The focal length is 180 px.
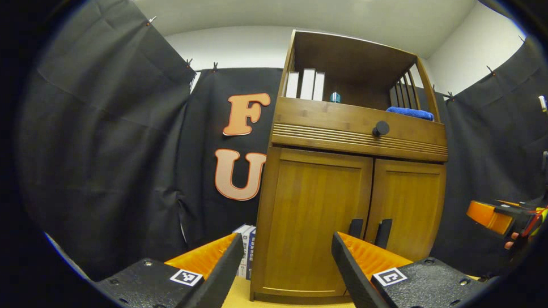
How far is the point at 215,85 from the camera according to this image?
1.102 meters

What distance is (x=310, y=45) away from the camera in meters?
0.647

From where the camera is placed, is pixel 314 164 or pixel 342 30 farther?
pixel 342 30

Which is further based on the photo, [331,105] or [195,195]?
[195,195]

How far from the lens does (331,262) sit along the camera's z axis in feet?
1.227

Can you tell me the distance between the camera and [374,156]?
41.6 centimetres

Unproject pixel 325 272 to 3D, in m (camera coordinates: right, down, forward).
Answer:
(0.125, 0.357, 0.370)

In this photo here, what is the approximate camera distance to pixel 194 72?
110.0 cm

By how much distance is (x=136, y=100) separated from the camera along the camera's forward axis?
2.187 feet

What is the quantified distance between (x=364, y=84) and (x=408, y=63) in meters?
0.285

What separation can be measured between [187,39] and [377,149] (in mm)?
2748

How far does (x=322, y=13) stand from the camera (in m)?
1.499

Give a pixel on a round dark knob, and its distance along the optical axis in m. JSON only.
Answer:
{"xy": [381, 129], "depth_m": 0.386}

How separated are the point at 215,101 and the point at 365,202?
1.044 meters

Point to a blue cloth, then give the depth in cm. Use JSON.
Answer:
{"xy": [410, 112], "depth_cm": 44.1}

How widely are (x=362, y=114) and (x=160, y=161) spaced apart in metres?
0.960

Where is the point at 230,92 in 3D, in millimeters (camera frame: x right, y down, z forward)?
(-284, -443, 1071)

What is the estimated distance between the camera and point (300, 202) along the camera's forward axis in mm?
414

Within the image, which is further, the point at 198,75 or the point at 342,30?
the point at 342,30
